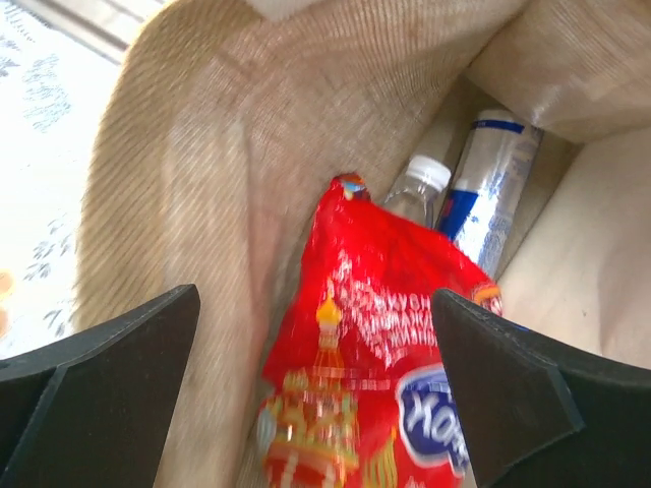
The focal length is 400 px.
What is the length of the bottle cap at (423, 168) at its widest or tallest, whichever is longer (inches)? 1.3
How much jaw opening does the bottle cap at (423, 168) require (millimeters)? 19
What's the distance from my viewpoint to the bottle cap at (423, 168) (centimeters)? 29.9
